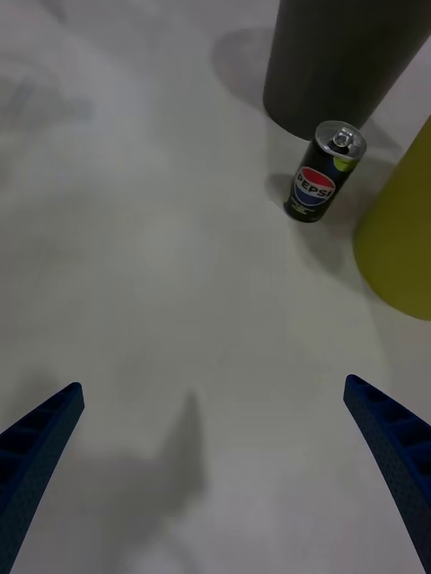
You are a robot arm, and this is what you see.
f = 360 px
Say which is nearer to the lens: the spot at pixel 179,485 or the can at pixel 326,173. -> That would be the spot at pixel 179,485.
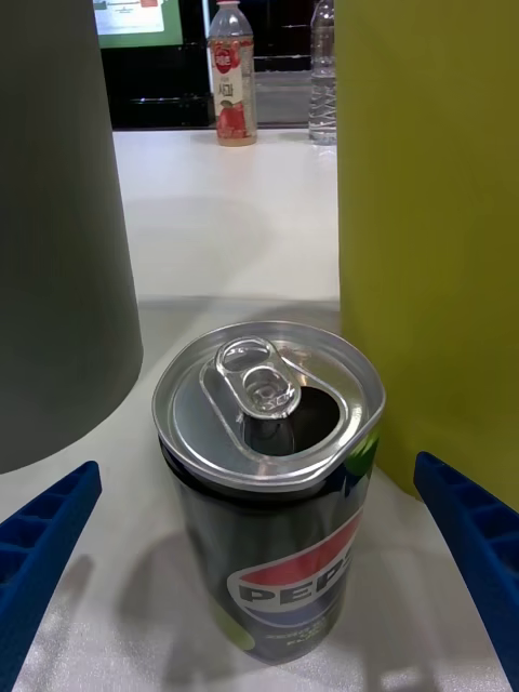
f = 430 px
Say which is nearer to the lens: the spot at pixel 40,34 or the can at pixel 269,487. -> That would be the can at pixel 269,487.
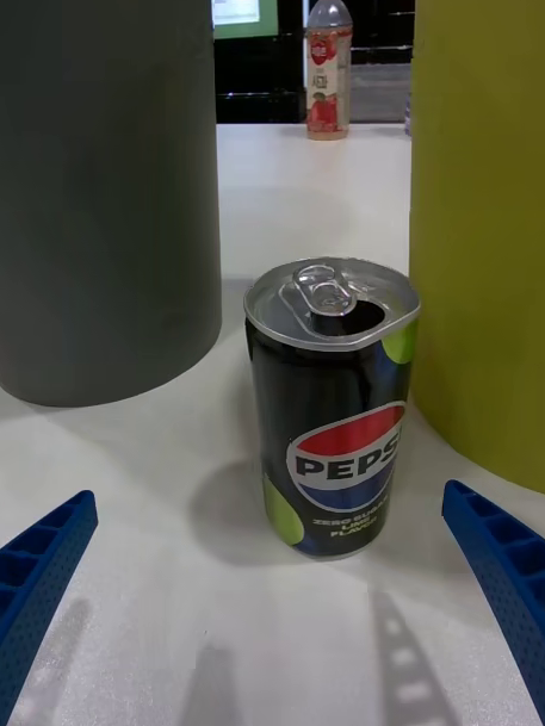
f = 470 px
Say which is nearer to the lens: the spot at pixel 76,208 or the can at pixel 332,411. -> That would be the can at pixel 332,411.
